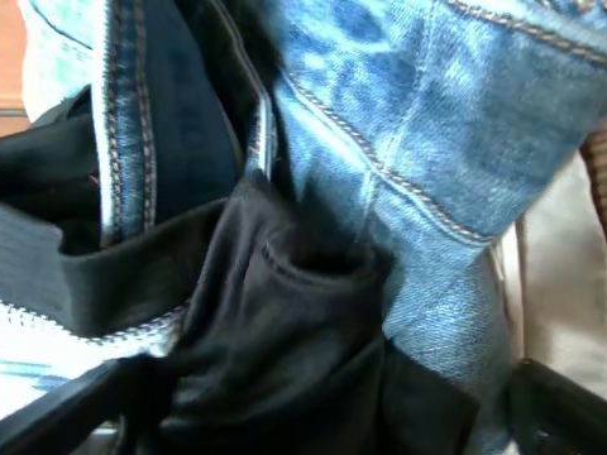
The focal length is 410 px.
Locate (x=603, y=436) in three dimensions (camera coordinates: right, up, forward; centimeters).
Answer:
(4.7, -3.3, 6.0)

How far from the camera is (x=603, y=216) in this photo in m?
0.103

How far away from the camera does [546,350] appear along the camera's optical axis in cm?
10.7

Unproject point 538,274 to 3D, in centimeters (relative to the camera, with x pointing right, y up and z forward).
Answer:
(6.3, -1.3, 10.6)

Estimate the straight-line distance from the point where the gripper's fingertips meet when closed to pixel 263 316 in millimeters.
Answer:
22

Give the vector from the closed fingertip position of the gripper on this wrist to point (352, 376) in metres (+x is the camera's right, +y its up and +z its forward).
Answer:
(0.005, 0.003, -0.010)

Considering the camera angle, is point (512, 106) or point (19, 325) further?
point (19, 325)

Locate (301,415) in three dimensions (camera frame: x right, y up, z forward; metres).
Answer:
(0.000, -0.039, 0.085)

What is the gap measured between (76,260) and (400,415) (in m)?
0.075

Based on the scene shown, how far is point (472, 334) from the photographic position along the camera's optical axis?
87 mm

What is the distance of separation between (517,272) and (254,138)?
0.263 ft

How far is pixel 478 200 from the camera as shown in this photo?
0.230 feet

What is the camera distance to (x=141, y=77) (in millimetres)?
97

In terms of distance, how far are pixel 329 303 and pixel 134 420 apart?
1.99 inches

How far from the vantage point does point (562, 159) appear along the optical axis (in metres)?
0.062

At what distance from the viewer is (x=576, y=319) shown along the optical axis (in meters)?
0.104

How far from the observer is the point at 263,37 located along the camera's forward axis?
11.0cm

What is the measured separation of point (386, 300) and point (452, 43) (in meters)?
0.053

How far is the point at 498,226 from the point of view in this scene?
72 mm

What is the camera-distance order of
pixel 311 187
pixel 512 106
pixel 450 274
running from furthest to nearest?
pixel 311 187, pixel 450 274, pixel 512 106

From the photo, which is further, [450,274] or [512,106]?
[450,274]

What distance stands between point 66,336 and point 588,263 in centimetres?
12.6

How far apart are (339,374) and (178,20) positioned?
92 mm

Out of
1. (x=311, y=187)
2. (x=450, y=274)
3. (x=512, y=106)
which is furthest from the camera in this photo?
(x=311, y=187)

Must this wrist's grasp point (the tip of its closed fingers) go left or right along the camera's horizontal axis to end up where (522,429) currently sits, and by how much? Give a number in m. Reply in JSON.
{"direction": "right", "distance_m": 0.042}

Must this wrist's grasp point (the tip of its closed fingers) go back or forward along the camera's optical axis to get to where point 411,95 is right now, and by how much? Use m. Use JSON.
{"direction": "back", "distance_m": 0.020}
